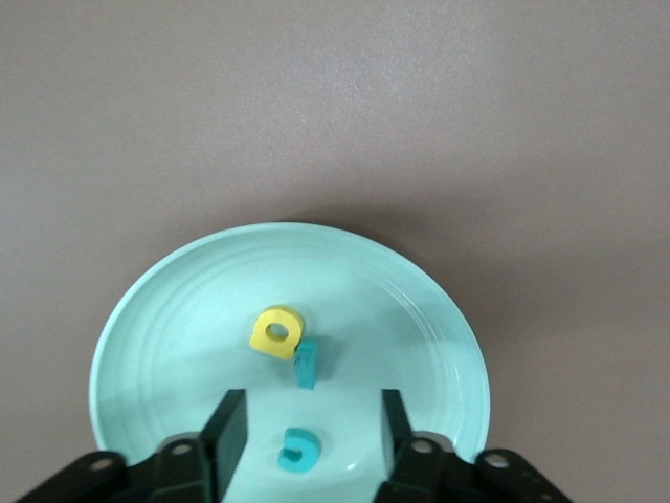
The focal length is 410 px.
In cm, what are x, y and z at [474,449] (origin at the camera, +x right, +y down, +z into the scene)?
(6.8, 9.6, 20.1)

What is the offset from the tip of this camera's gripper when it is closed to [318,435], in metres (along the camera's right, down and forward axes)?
(-0.001, 0.037, 0.060)

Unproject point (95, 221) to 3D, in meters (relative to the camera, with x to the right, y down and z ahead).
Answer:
(-0.123, -0.017, 0.204)

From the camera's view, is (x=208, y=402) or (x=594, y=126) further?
(x=208, y=402)

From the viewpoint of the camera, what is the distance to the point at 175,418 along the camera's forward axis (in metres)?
0.221

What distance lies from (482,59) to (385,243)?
0.096 metres

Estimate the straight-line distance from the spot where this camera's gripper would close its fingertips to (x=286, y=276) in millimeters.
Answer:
66

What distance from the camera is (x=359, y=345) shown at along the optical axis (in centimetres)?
21.1

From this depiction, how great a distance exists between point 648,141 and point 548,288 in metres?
0.083

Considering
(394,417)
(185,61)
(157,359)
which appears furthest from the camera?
(157,359)

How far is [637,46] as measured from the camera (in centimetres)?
18.3

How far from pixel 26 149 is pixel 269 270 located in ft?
0.432

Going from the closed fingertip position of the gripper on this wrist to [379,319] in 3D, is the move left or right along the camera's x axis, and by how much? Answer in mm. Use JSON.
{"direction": "right", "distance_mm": 31}

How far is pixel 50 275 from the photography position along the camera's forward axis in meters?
0.210

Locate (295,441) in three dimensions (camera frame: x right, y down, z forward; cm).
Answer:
(-2.3, 10.1, 21.9)

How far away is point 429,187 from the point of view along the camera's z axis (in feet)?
0.650

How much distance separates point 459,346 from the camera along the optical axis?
0.191 metres

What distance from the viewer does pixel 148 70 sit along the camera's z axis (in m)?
0.187

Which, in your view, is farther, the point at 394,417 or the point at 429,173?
the point at 429,173

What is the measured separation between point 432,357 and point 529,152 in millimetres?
111

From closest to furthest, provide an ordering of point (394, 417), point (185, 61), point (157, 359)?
1. point (394, 417)
2. point (185, 61)
3. point (157, 359)

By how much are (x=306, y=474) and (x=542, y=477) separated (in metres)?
0.163

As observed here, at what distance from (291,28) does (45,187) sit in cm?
14.3

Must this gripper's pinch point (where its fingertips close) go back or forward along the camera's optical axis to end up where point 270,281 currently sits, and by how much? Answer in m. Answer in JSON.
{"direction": "forward", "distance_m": 0.039}

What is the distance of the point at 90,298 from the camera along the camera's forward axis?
213 millimetres

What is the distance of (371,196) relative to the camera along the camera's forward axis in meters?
0.200

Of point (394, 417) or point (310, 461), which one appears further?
point (310, 461)
